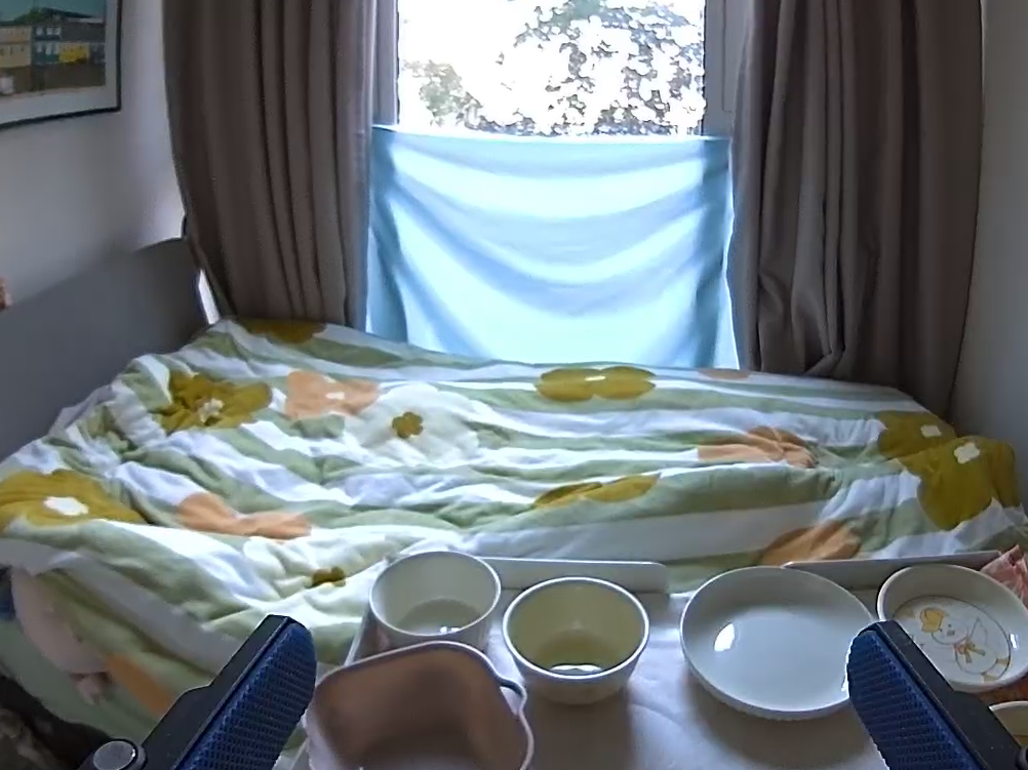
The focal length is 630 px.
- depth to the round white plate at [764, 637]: 53.8 cm.
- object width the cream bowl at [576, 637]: 11.3 cm.
